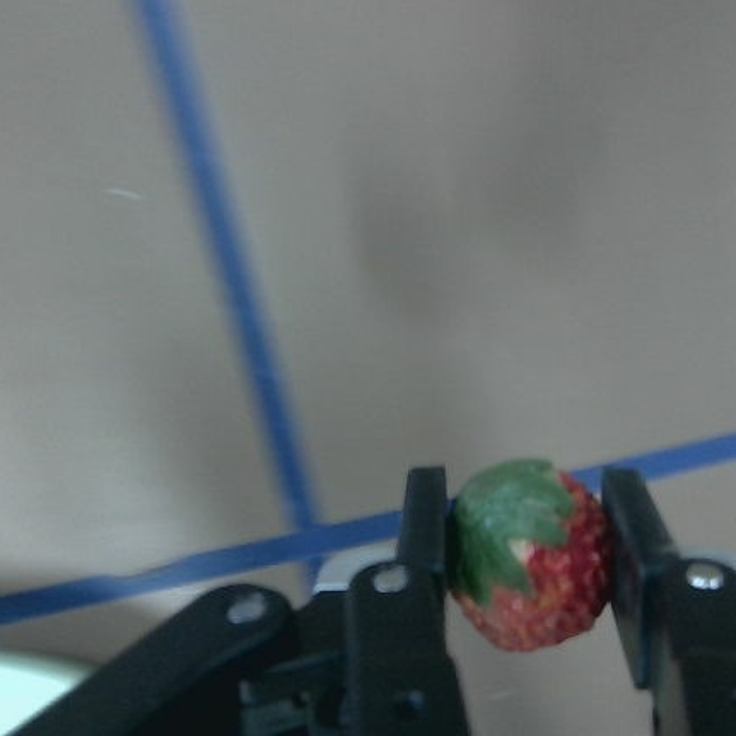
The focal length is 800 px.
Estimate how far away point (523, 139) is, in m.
0.226
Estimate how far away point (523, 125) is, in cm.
22.5
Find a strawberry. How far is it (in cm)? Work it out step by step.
Location: (530, 543)
Endpoints: (529, 460), (529, 649)
Size in pixels = 649 - 460 = 189 px
Actual size ≈ 3.1 cm
Depth = focal length × actual size / size in pixels = 800 × 3.1 / 189 = 13.1 cm
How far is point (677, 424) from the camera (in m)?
0.256
